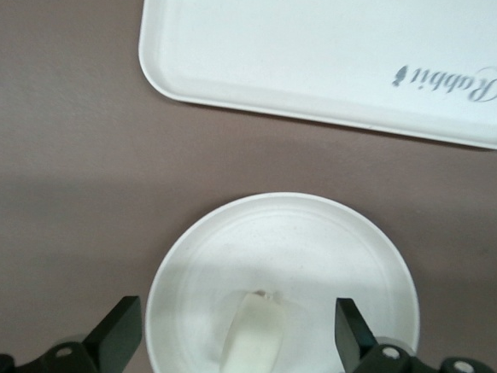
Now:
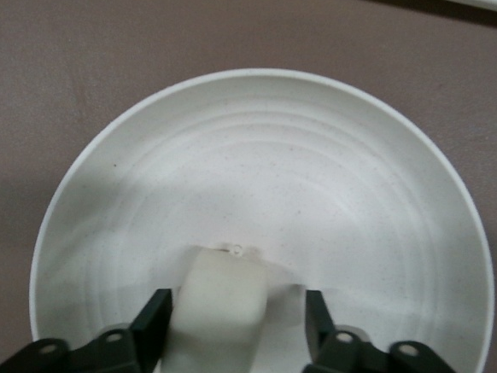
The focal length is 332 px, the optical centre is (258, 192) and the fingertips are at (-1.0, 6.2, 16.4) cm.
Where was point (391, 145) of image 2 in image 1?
[356, 226]
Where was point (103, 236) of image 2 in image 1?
[181, 289]
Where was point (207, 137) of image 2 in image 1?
[242, 225]
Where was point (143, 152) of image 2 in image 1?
[203, 237]
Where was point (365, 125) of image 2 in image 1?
[340, 215]
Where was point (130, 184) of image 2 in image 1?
[196, 257]
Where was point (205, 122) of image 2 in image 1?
[240, 217]
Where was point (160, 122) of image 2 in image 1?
[214, 221]
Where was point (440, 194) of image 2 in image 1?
[386, 254]
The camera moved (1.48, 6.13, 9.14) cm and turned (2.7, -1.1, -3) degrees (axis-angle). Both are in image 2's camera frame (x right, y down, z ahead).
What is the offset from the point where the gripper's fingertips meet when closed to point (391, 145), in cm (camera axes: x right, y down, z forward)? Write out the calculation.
Match in image 1: (356, 226)
Lens distortion: small
With the camera's turn undone = (356, 226) rotated by (-2.7, 1.1, 3) degrees = (361, 247)
Shift in y = 247 - 145 = 102 px
Pixels from centre = 247 - 192 = 55 px
Depth = (focal length × move down - pixels from centre × move ahead) / shift = (332 × 6.13 - 55 × 9.14) / 102 = (2035.16 - 502.7) / 102 = 1532.46 / 102 = 15.0 cm
Right of the camera = (x - centre x) × depth / focal length = (391 - 258) × 15.0 / 332 = 6.0 cm
Down from the camera = (y - centre y) × depth / focal length = (145 - 192) × 15.0 / 332 = -2.1 cm
From the fingertips = (right, down, depth) - fingertips = (6.0, -2.1, 15.0) - (-1.0, 6.2, 16.4) = (7.0, -8.3, -1.4) cm
If I closed now, would that point be between the fingertips? no
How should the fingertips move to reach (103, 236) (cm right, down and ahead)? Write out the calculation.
Match in image 1: (181, 289)
Lens distortion: small
With the camera's turn undone = (181, 289) rotated by (-2.7, 1.1, 3) degrees = (181, 302)
Shift in x = 181 - 103 = 78 px
Pixels from centre = 181 - 258 = -77 px
Depth = (focal length × move right - pixels from centre × move ahead) / shift = (332 × 1.48 - (-77) × 9.14) / 78 = (491.36 - (-703.78)) / 78 = 1195.14 / 78 = 15.3 cm
Right of the camera = (x - centre x) × depth / focal length = (103 - 258) × 15.3 / 332 = -7.1 cm
Down from the camera = (y - centre y) × depth / focal length = (236 - 192) × 15.3 / 332 = 2.0 cm
From the fingertips = (right, down, depth) - fingertips = (-7.1, 2.0, 15.3) - (-1.0, 6.2, 16.4) = (-6.1, -4.2, -1.1) cm
If I closed now, would that point be between the fingertips? no
